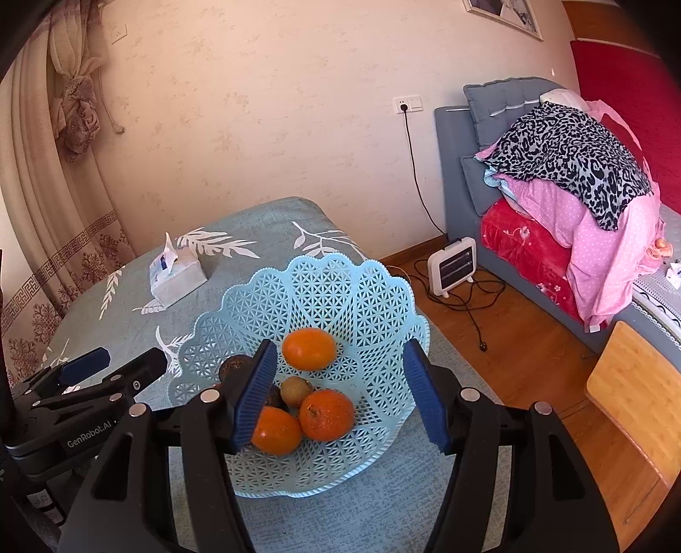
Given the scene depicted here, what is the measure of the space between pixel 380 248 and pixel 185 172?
3.614ft

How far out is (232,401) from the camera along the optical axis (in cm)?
7.2

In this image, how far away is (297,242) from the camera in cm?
42.2

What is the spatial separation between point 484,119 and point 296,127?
0.972 m

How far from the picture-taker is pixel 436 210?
148.3 cm

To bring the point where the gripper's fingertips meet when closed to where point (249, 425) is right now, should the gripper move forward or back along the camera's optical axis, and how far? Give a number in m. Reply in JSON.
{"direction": "back", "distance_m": 0.054}

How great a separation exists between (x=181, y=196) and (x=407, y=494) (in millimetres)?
1257

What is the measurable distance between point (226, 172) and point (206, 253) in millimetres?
723

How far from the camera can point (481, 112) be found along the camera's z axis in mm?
1000

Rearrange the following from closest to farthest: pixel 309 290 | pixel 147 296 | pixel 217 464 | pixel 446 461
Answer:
pixel 217 464
pixel 446 461
pixel 309 290
pixel 147 296

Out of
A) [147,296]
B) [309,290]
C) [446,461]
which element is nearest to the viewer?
[446,461]

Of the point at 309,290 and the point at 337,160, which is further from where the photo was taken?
the point at 337,160

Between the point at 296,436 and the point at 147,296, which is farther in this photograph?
the point at 147,296

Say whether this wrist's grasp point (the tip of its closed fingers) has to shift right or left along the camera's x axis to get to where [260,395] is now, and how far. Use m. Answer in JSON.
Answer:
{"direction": "left", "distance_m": 0.030}

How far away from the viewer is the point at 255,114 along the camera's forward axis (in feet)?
3.075

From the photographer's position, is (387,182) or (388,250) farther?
(388,250)

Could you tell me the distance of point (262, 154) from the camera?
1.035 meters

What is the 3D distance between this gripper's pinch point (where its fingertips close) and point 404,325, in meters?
0.075

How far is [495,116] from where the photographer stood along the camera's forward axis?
0.993 meters

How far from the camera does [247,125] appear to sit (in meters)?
0.949

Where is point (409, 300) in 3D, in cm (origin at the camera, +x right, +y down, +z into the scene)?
(5.1, 1.5, 18.2)

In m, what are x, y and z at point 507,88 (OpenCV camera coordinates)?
(0.970, -1.085, 0.946)

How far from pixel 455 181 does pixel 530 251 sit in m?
0.586

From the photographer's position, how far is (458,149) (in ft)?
3.886

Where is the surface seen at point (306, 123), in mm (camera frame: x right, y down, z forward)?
(-140, -705, 1030)

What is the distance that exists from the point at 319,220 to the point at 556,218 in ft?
3.223

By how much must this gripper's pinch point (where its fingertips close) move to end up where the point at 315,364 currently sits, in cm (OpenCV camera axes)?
(-1.8, 3.1, 7.1)
